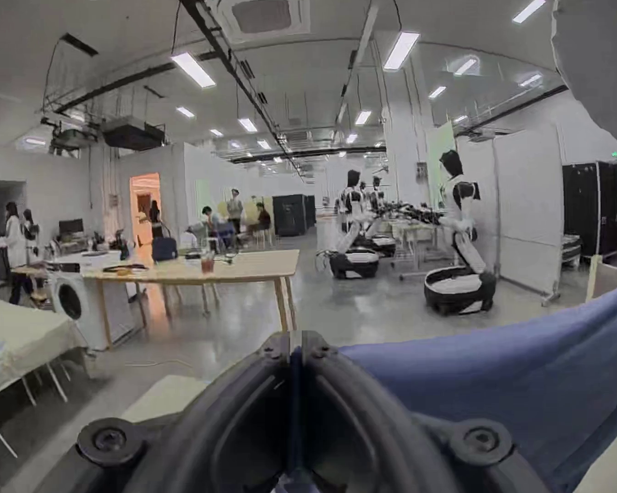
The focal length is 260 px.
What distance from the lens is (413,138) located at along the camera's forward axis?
5167mm

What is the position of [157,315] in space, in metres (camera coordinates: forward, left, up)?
(2.686, 1.759, -0.857)

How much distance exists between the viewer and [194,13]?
2021mm

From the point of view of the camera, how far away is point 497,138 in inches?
96.82

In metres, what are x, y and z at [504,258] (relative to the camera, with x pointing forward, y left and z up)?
(2.693, -2.452, -0.213)

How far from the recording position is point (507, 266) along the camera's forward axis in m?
2.63

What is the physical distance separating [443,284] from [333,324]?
3.607 ft

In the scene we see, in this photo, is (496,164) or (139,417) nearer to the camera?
(139,417)

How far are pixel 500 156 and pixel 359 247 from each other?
7.918ft

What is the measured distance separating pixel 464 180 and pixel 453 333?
1.34 metres

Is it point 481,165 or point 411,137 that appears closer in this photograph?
point 481,165

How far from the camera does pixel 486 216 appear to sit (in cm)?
294.9

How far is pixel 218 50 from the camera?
9.814 ft

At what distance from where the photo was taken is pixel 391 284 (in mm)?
3355

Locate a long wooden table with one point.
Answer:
[257, 266]

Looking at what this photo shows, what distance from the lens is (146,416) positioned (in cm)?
69.3

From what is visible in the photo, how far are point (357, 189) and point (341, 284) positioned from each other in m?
1.36

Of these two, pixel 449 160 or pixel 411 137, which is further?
pixel 411 137
